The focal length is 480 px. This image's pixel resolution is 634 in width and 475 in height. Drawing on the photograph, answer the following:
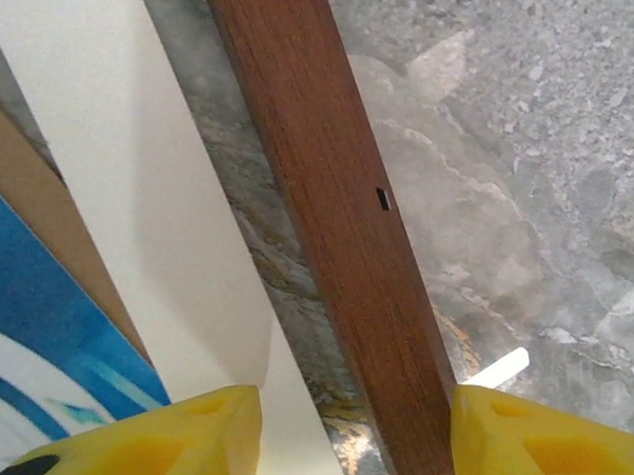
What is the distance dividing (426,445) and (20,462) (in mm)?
68

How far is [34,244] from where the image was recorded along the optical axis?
0.291 ft

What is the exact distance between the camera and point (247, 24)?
0.272 feet

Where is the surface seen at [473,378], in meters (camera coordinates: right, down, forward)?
(0.037, 0.033, 0.109)

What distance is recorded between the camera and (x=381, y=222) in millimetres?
87

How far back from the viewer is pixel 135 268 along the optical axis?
9.3 centimetres

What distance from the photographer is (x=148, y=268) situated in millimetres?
93

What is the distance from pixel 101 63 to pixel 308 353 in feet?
0.23

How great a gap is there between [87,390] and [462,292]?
3.13 inches

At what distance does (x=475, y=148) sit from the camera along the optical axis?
10.3cm

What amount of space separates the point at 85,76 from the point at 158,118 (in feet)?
0.05

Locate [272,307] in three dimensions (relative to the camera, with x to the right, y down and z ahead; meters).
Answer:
(-0.009, 0.014, 0.099)

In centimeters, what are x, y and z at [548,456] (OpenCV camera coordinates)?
(3.5, 3.3, 6.9)

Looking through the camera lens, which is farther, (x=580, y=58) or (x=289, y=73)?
(x=580, y=58)

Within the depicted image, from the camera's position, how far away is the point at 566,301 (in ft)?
0.36

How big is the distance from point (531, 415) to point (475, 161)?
0.177 feet

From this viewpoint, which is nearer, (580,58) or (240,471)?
(240,471)

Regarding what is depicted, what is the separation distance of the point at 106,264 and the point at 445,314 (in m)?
0.07

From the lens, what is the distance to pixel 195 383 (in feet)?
0.32

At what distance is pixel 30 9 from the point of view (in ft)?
0.28

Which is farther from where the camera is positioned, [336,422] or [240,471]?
[336,422]
